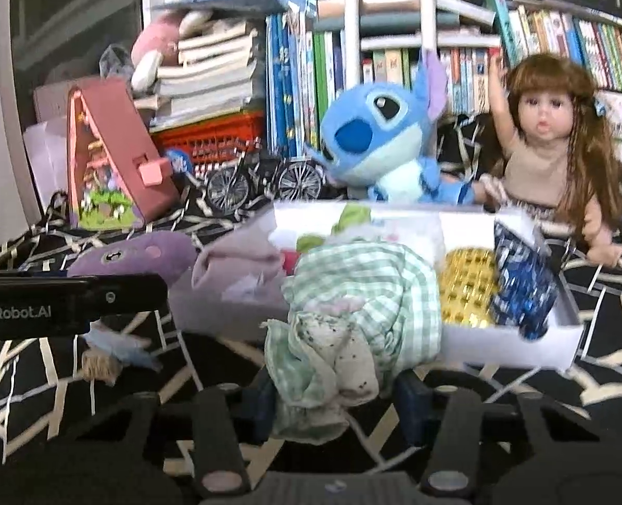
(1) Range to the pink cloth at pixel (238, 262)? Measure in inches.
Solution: The pink cloth at pixel (238, 262) sits about 11.8 inches away.
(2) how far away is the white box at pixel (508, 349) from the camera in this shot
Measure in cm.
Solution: It's roughly 21.7 centimetres from the lens.
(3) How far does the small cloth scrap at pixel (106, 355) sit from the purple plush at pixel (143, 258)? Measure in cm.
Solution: Somewhere around 11.2 centimetres.
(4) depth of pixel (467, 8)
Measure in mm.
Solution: Roughly 439 millimetres from the viewpoint.
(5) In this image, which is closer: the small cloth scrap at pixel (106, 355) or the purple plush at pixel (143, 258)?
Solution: That's the purple plush.
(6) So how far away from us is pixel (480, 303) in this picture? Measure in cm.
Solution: The depth is 24.1 centimetres.
